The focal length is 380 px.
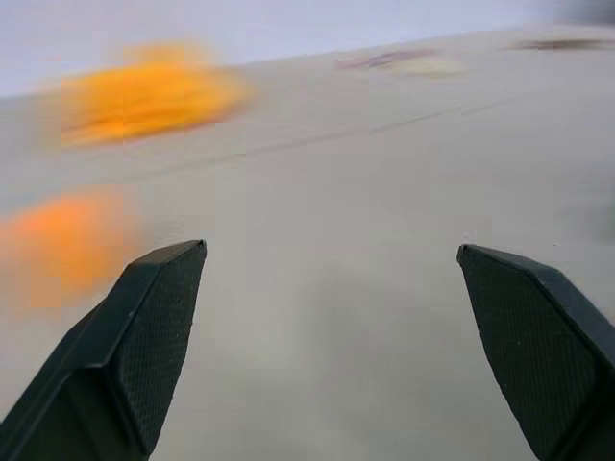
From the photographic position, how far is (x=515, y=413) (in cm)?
7.6

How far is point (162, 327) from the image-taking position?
73mm

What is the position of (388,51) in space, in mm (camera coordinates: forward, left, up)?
(747, -159, 357)

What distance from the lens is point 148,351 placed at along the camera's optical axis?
6.6 centimetres

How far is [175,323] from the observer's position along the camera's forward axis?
0.079 m

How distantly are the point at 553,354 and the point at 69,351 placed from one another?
80 mm

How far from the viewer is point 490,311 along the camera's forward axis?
0.087m

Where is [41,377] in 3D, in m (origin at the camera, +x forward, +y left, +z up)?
(0.055, 0.039, -0.022)

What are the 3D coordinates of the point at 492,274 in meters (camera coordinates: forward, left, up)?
(0.087, -0.042, -0.010)

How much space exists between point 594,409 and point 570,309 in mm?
16

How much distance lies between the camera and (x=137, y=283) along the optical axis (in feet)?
0.228

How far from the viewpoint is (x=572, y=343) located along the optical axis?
0.202 ft

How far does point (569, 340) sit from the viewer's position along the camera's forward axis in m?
0.062

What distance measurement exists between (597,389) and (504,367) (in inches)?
0.92

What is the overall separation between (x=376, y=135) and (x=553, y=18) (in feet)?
2.656

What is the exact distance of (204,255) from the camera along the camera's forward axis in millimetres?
104

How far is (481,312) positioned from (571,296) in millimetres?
25
